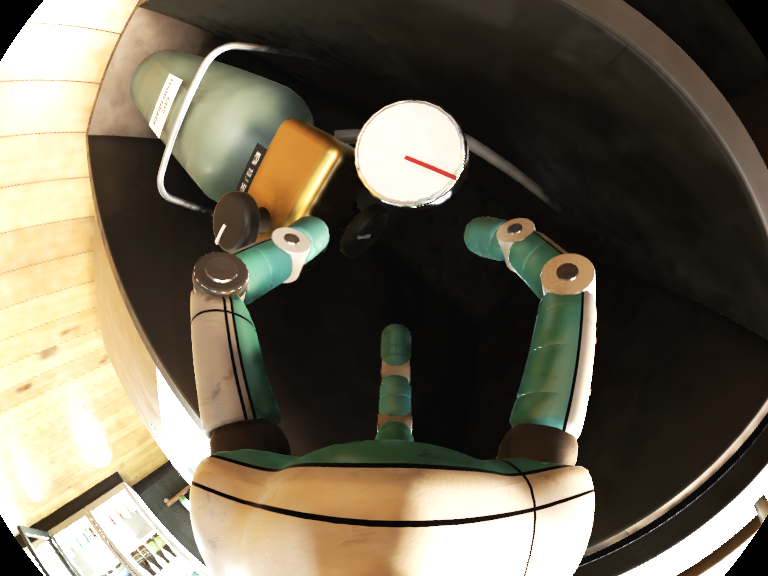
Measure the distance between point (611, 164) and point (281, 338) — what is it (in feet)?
0.936

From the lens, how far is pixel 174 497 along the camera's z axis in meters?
1.303

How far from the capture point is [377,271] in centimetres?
51.6

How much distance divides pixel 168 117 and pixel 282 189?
8.75 inches

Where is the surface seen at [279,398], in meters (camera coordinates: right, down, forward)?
(-0.084, 0.088, 0.192)

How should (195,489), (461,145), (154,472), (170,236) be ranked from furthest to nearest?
(154,472) > (170,236) > (461,145) > (195,489)

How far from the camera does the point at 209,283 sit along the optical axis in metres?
0.064

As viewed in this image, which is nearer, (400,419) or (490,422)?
(400,419)

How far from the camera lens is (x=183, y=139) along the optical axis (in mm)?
175

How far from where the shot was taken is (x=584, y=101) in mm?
68

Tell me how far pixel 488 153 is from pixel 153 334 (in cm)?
29.0

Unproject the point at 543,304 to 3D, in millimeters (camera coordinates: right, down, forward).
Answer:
(45, 5, 66)

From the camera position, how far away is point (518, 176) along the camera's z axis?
18.9 centimetres

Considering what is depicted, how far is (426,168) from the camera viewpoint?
0.368ft

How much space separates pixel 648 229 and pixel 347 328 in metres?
0.310

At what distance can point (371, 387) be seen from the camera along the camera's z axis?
0.869 ft

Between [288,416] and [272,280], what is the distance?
0.145m

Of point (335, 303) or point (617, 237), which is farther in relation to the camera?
point (335, 303)

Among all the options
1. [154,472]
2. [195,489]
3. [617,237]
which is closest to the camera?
[195,489]

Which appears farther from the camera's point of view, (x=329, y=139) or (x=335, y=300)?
(x=335, y=300)

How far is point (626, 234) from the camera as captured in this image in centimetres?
13.7

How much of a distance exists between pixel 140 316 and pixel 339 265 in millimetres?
318

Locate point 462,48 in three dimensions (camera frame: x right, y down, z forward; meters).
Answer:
(0.039, -0.120, 0.093)
